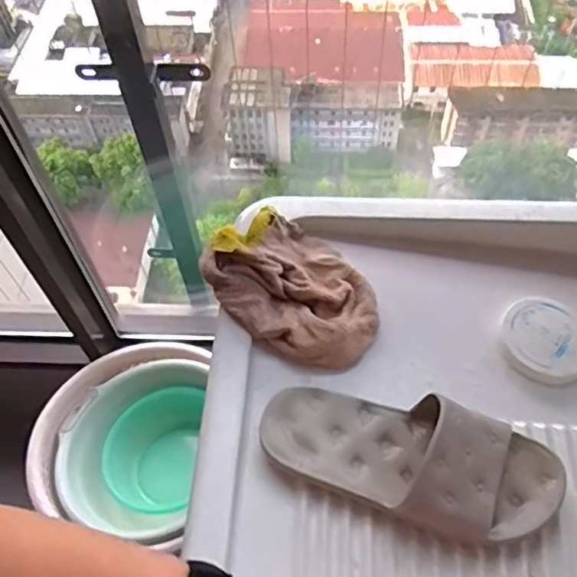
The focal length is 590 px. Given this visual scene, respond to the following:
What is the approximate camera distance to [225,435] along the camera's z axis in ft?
1.798

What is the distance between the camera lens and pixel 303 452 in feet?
1.734

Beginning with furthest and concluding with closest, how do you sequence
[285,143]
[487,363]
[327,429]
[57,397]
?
[57,397], [285,143], [487,363], [327,429]

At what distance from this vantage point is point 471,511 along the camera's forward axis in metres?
0.490

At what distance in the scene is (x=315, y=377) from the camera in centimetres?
60.2

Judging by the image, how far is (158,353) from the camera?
109.2 cm

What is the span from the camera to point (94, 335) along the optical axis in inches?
45.02

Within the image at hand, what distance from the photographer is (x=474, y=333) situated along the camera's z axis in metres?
0.632

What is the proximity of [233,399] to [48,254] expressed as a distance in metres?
0.624

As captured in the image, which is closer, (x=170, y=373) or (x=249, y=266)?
(x=249, y=266)

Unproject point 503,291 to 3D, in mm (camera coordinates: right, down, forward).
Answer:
(238, 3, 655)

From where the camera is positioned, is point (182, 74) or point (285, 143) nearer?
point (182, 74)

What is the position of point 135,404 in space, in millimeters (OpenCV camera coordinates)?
(-275, 208, 1063)

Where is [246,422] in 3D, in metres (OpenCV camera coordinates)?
(-0.040, 0.127, 0.563)

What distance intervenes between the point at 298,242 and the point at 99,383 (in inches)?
21.59

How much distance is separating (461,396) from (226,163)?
0.522 metres

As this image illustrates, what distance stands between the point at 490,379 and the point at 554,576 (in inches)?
7.38

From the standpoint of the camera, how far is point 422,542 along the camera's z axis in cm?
51.6

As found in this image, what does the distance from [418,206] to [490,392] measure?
0.752 ft

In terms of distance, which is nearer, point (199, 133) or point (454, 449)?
point (454, 449)

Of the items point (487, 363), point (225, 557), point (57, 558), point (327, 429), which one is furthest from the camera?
point (487, 363)

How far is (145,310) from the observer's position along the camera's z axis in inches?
47.92

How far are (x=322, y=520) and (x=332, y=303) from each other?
0.219 metres
